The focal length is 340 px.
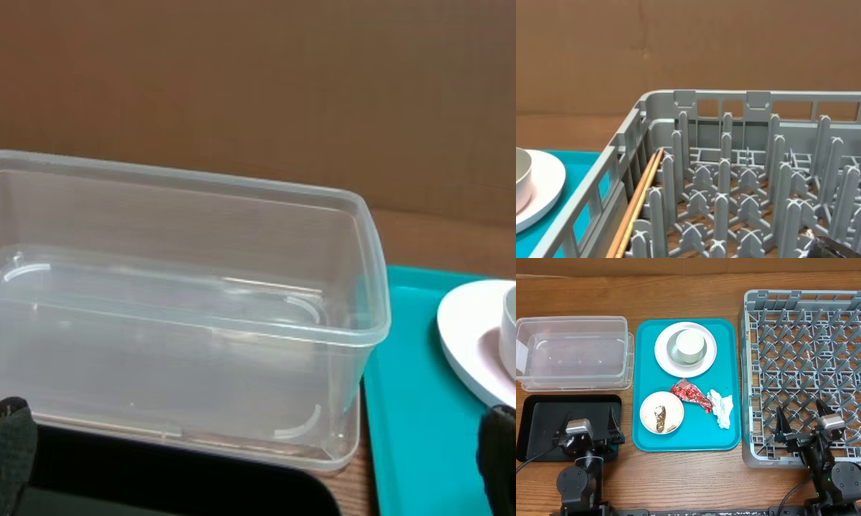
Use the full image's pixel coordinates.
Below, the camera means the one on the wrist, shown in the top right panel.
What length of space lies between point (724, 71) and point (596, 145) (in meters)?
0.251

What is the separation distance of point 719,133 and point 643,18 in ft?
0.801

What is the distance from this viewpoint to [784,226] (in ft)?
0.890

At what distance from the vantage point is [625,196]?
349 mm

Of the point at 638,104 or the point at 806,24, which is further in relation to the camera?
the point at 806,24

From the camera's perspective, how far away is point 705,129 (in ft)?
1.555

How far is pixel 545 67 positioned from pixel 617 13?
0.181 metres

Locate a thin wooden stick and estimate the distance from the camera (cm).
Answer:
[634,216], 34.4 cm

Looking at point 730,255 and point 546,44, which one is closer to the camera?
point 730,255

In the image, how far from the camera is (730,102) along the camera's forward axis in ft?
1.575

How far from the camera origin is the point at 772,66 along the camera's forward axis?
58.3 centimetres

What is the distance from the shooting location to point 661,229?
295 mm

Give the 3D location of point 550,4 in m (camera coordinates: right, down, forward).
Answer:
(-0.242, -0.220, 0.568)

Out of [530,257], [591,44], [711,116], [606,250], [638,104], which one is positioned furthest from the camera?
[591,44]

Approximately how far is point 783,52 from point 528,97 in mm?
489

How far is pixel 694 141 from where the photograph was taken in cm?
47.7

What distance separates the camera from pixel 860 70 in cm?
57.4

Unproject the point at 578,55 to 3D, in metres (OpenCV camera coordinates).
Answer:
(-0.204, -0.136, 0.604)

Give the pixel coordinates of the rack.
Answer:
(783, 204)
